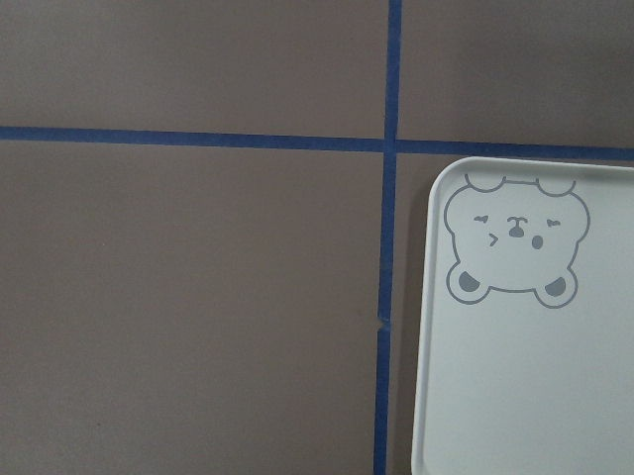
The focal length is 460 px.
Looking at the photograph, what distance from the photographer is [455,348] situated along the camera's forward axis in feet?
1.154

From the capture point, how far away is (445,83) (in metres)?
0.348

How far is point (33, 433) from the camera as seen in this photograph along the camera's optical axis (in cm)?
34.8

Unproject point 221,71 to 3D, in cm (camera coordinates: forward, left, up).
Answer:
(34.4, 7.2, 12.6)

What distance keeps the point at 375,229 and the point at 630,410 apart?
24.4cm

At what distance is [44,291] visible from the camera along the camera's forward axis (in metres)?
0.345

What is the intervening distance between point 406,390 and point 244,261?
0.521ft

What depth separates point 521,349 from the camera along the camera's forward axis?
35.3 cm

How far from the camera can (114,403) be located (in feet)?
1.145

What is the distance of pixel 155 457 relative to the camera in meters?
0.351

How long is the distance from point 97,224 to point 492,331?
310 millimetres

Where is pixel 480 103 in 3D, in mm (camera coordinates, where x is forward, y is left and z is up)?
(349, -124, 104)

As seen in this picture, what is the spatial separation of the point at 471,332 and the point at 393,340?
0.059 meters

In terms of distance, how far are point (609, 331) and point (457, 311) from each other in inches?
4.74

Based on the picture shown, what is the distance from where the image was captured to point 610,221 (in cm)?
35.3

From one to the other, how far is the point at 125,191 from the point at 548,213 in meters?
0.320

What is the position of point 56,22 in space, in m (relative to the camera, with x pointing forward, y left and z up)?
(0.340, 0.193, 0.162)

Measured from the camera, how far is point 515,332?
0.353m
